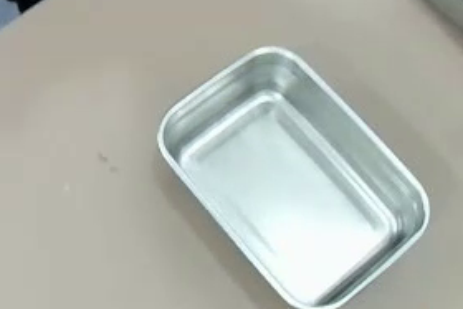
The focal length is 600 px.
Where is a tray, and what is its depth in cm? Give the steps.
Pixel: (298, 180)
Edge pixels: (228, 232), (359, 119)
Apparent size = √((359 − 228)² + (232 − 119)²) = 173 px
Actual size ≈ 12.9 cm
Depth = focal length × actual size / apparent size = 600 × 12.9 / 173 = 44.7 cm
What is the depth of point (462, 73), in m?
0.484
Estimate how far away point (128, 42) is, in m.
0.502
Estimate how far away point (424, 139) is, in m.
0.470
